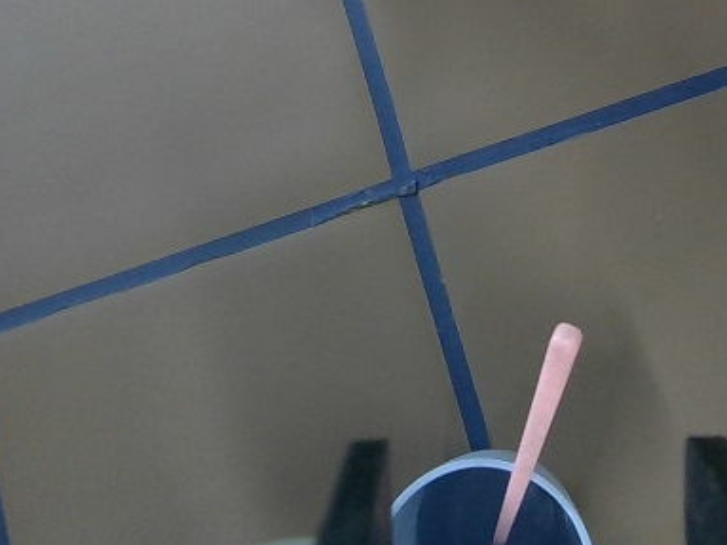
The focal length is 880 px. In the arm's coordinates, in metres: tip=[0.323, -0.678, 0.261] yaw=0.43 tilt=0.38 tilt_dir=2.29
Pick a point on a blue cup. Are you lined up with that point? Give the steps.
Blue cup: pixel (443, 519)
Going straight down, the gripper lands at: (566, 429)
Gap right in the image ≈ -0.056 m
Gap up in the image ≈ -0.036 m
Image right, in the arm's axes = (cos(yaw), sin(yaw)) = (cos(0.43), sin(0.43)) = (0.909, 0.417)
Image up, in the arm's axes = (-sin(yaw), cos(yaw)) = (-0.417, 0.909)
Move = gap right * image right + gap up * image up = -0.056 * (0.909, 0.417) + (-0.036) * (-0.417, 0.909) = (-0.036, -0.056) m
Target = tip + move = (0.323, -0.678) + (-0.036, -0.056) = (0.287, -0.734) m
Distance to move = sqrt((-0.036)^2 + (-0.056)^2) = 0.067 m
Lined up (within 0.02 m)? 0.067 >= 0.02, so no
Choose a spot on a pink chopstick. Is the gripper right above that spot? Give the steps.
Pink chopstick: pixel (566, 338)
Going straight down, the gripper lands at: (566, 429)
Gap right in the image ≈ 0.006 m
Gap up in the image ≈ 0.030 m
Image right, in the arm's axes = (cos(yaw), sin(yaw)) = (cos(0.43), sin(0.43)) = (0.909, 0.417)
Image up, in the arm's axes = (-sin(yaw), cos(yaw)) = (-0.417, 0.909)
Move = gap right * image right + gap up * image up = 0.006 * (0.909, 0.417) + 0.030 * (-0.417, 0.909) = (-0.007, 0.030) m
Target = tip + move = (0.323, -0.678) + (-0.007, 0.030) = (0.316, -0.648) m
Distance to move = sqrt((-0.007)^2 + 0.030^2) = 0.031 m
Lined up (within 0.02 m)? 0.031 >= 0.02, so no
